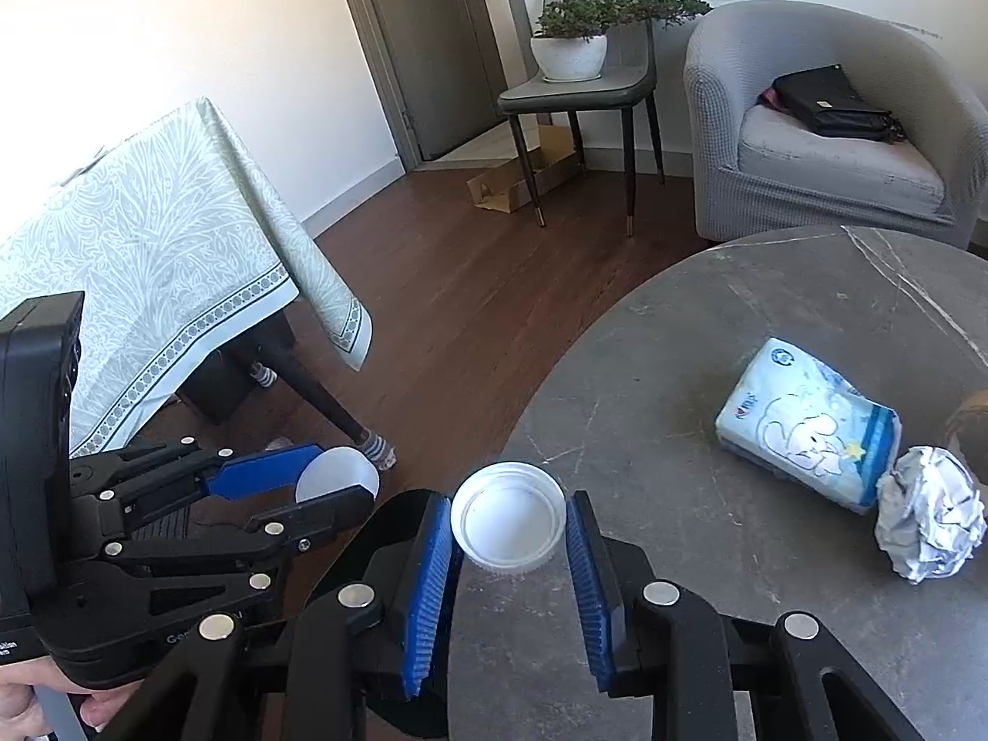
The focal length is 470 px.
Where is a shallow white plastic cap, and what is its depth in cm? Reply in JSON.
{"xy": [507, 527], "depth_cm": 12.4}
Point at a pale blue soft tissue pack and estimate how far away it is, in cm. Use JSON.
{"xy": [806, 437], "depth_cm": 15.2}
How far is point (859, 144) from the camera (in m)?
0.724
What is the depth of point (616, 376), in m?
0.223
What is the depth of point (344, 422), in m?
0.799
